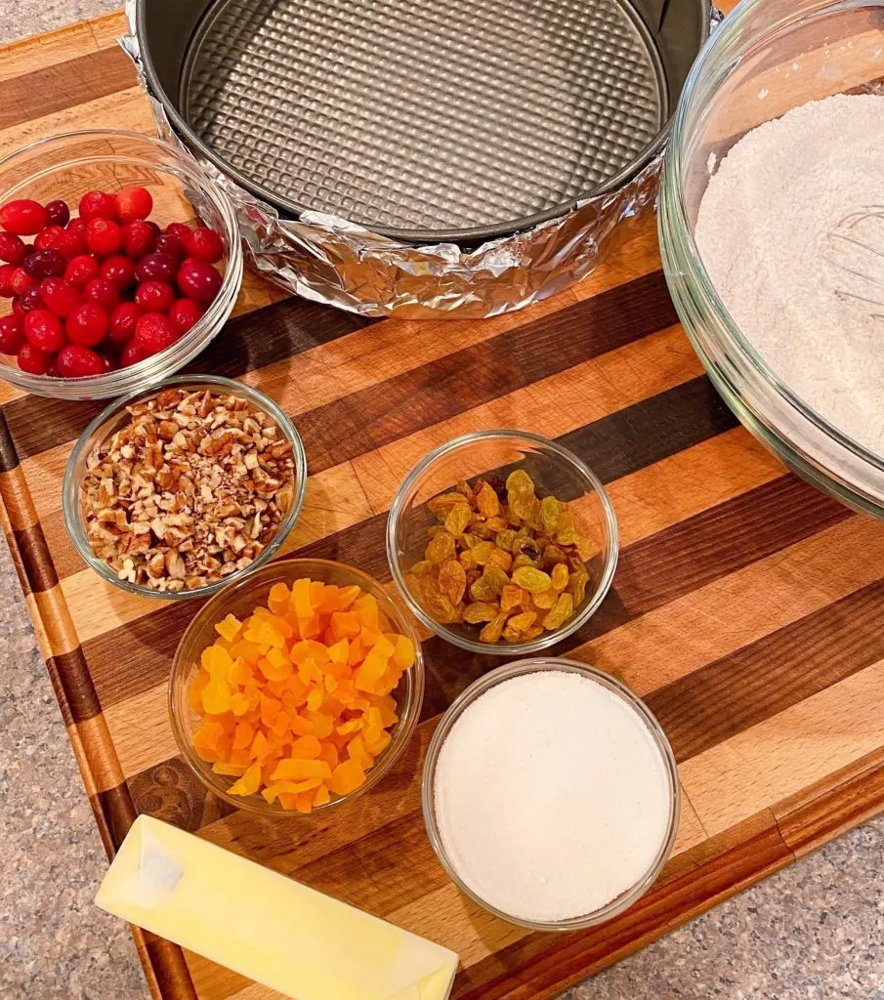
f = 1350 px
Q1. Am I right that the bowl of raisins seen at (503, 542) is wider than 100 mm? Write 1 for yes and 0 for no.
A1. 0

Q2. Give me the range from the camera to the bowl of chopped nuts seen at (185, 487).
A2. 490 mm.

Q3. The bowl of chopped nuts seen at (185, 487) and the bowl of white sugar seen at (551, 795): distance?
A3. 170 mm.

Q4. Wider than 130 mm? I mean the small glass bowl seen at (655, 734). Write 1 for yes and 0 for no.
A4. 0

